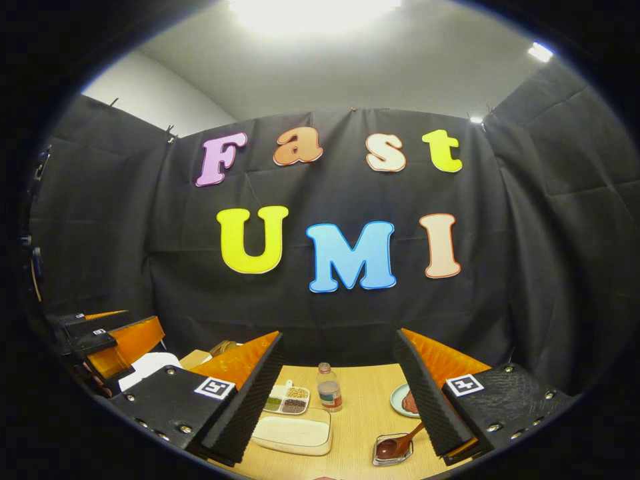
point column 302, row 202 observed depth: 93 centimetres.
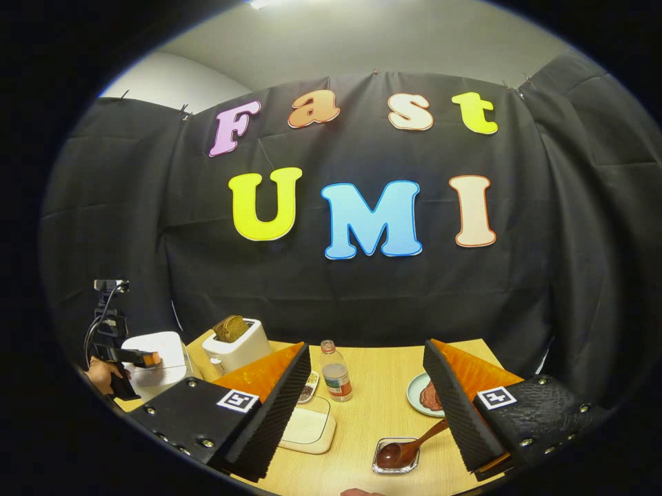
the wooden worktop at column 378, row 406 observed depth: 42 centimetres.
